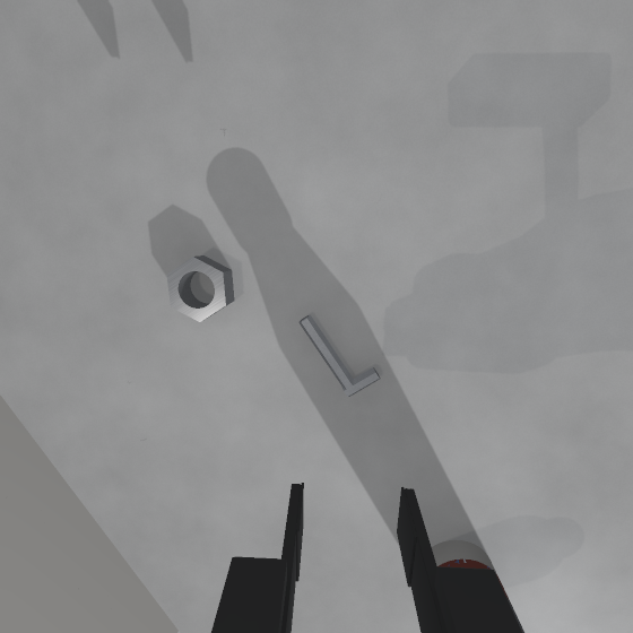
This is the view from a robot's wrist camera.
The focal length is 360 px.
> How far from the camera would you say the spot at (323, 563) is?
25.3 cm
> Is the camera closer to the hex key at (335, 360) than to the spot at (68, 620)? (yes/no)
Yes
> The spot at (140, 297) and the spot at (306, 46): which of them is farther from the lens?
The spot at (140, 297)
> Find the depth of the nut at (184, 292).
21.0 cm
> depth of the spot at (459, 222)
20.2 cm
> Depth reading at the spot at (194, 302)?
21.4 cm
